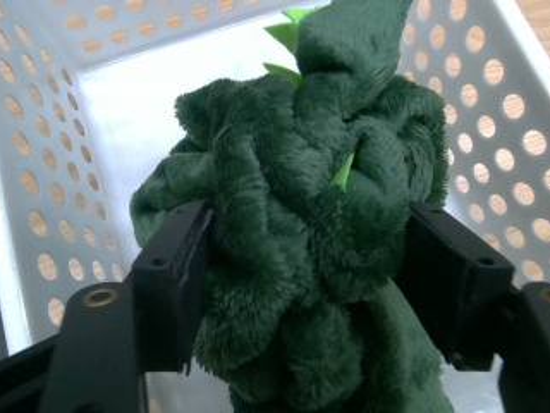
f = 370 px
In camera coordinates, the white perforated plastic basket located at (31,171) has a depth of 0.120 meters.
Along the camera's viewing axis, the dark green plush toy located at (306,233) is 0.085 meters out.
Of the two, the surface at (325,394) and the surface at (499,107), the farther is the surface at (499,107).
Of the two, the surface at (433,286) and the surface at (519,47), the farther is the surface at (519,47).
